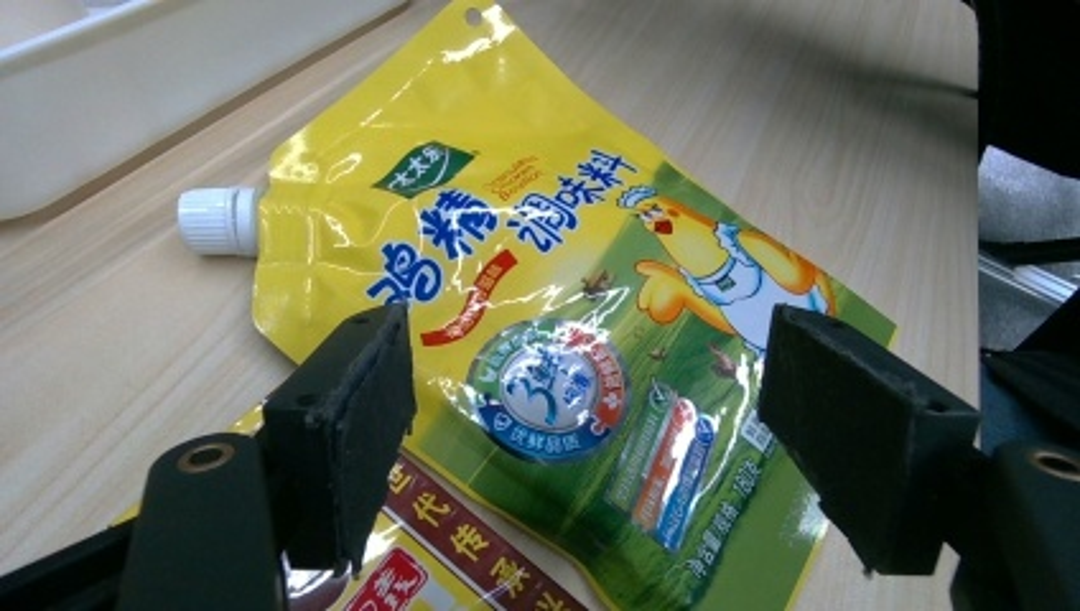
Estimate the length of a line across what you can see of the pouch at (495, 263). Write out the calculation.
Actual size: about 20.1 cm
Edges: (317, 120), (821, 525)
Size in the image = sqrt((821 - 317)^2 + (525 - 120)^2) = 647 px
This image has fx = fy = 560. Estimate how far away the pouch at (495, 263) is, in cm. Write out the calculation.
Depth = focal length * actual size / size in the image = 560 * 20.1 / 647 = 17.4 cm
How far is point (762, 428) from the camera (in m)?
0.147
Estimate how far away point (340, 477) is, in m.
0.067
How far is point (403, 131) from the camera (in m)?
0.199
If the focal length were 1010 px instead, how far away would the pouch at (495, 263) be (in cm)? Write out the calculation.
Depth = focal length * actual size / size in the image = 1010 * 20.1 / 647 = 31.4 cm
